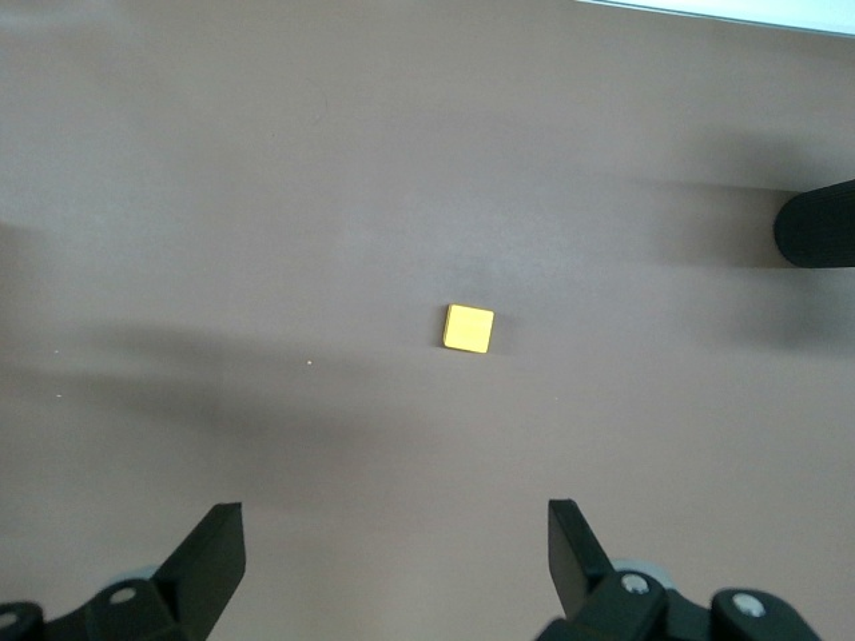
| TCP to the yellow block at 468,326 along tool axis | 43.5 cm. |
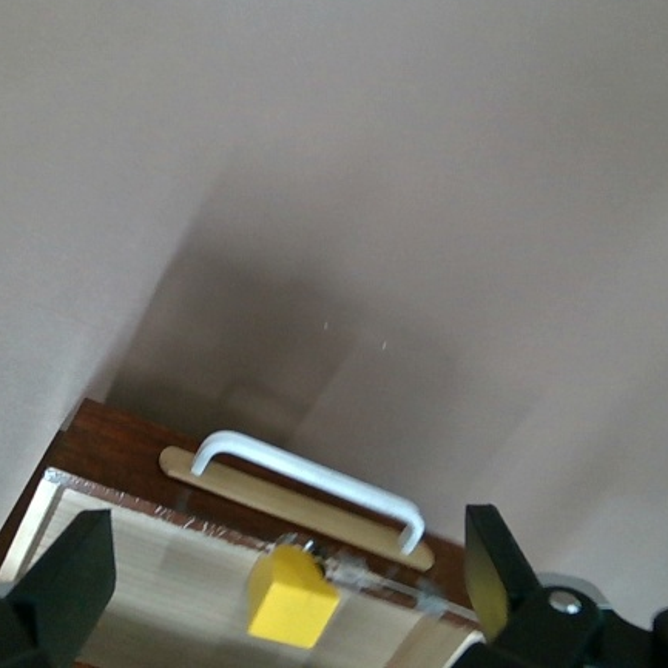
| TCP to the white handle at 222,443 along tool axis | 20.3 cm. |
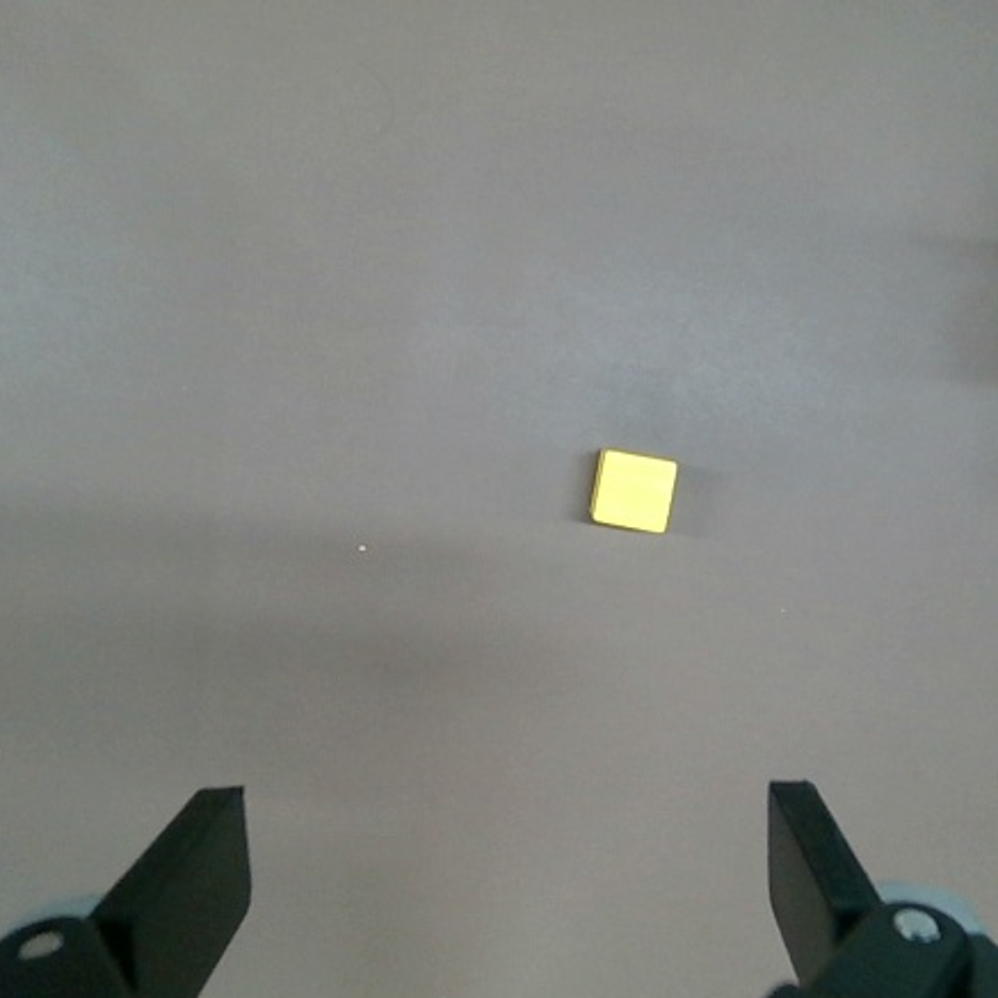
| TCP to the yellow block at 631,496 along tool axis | 43.5 cm. |
